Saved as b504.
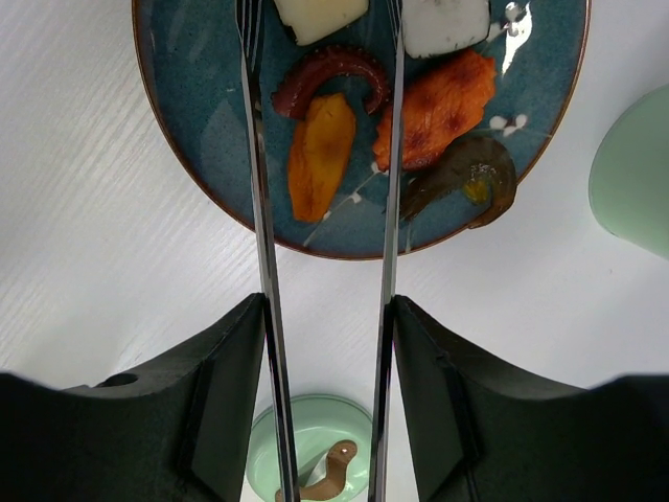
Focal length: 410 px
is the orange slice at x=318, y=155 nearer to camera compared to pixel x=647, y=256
Yes.

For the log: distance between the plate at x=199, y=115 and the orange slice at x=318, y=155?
About 62 millimeters.

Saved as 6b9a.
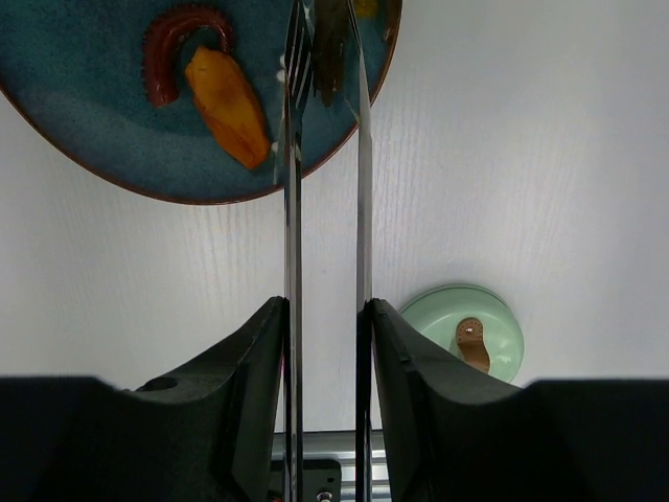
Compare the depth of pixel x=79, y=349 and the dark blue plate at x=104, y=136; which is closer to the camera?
The dark blue plate at x=104, y=136.

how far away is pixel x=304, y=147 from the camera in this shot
About 235 millimeters.

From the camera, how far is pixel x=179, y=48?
About 216 millimeters.

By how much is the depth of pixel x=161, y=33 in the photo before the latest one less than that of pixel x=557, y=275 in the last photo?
131 millimeters.

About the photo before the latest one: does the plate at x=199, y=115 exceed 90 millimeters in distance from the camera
Yes.

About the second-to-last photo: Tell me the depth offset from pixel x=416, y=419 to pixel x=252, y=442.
About 190 millimeters.

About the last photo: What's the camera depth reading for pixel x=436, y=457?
About 62 millimeters.

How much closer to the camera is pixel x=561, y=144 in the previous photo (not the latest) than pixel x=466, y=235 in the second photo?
38 millimeters.

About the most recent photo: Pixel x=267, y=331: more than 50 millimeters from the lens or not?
Yes.

